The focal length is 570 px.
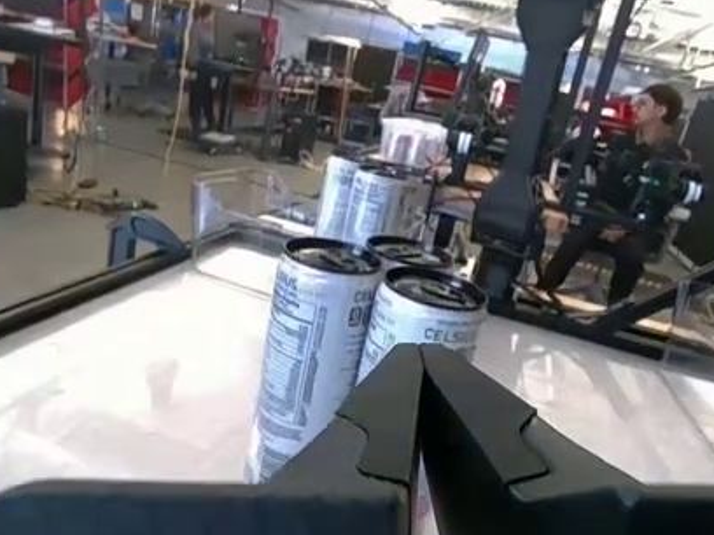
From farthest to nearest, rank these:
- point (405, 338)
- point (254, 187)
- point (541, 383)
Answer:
point (254, 187)
point (541, 383)
point (405, 338)

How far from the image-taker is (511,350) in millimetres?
635

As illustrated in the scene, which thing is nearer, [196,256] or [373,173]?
[373,173]

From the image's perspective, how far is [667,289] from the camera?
0.701 metres

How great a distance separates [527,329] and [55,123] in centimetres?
412.9

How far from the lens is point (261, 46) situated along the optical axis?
460.1 centimetres

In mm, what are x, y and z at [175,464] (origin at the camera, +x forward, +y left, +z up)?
(360, 114, -125)

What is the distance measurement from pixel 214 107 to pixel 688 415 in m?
4.683

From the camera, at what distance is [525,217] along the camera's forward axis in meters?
0.673

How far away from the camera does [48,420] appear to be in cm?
37.6

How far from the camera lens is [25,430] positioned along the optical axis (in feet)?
1.192

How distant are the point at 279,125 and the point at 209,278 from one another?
4.234 meters

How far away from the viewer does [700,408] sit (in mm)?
581

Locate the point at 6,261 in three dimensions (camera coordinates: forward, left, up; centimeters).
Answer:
(289.2, 176.9, 3.1)

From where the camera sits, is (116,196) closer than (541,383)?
No

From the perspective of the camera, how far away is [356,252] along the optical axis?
325mm

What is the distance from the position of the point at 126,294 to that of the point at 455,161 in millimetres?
1305

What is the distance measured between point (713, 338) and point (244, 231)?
2.043 feet

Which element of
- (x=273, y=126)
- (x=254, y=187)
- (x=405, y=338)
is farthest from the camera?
(x=273, y=126)

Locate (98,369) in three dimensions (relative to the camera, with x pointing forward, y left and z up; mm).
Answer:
(443, 200, -79)

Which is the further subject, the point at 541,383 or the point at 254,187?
the point at 254,187

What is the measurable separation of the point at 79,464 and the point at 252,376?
15.7 cm

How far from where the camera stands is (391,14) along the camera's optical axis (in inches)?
168.93
